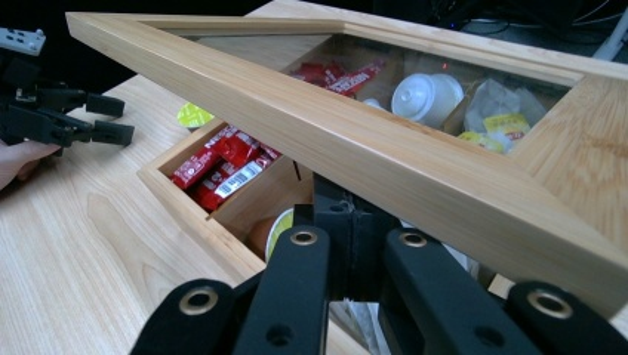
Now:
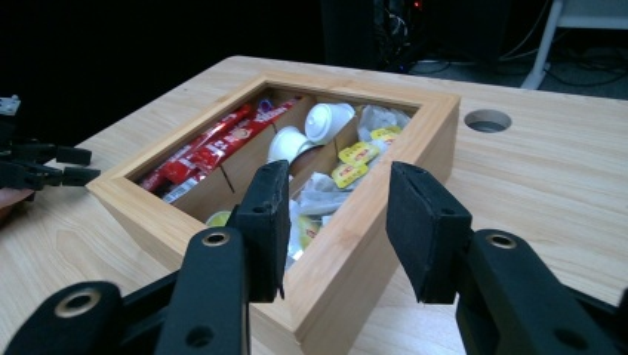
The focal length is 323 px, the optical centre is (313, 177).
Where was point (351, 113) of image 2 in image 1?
[460, 91]
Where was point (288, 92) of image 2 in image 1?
[367, 52]
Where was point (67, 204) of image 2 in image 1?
[98, 163]
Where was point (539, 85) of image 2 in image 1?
[614, 56]
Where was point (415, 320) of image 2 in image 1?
out of view
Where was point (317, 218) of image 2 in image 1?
hidden
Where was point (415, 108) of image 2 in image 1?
[559, 95]
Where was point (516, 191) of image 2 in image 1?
out of view
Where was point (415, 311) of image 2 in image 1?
out of view
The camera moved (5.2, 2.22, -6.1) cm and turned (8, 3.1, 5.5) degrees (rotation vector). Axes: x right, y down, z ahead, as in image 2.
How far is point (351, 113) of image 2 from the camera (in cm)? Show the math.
Match in image 1: (460, 91)
Lens distortion: small
Corrected for the turn = (460, 91) rotated by (-8, -3.1, -5.5) degrees = (429, 127)
Disparity in x = 429 - 351 = 78 px
Pixels from centre = 429 - 313 = 116 px
Depth = (focal length × move right - pixels from centre × move ahead) / disparity = (323 × 5.2 - 116 × (-6.1)) / 78 = (1679.6 - (-707.6)) / 78 = 2387.2 / 78 = 30.6 cm
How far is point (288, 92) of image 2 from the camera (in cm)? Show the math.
Match in image 1: (367, 52)
Lens distortion: small
Corrected for the turn = (367, 52) rotated by (-8, -3.1, -5.5) degrees = (338, 99)
Disparity in x = 338 - 288 = 50 px
Pixels from centre = 338 - 313 = 25 px
Depth = (focal length × move right - pixels from centre × move ahead) / disparity = (323 × 5.2 - 25 × (-6.1)) / 50 = (1679.6 - (-152.5)) / 50 = 1832.1 / 50 = 36.6 cm
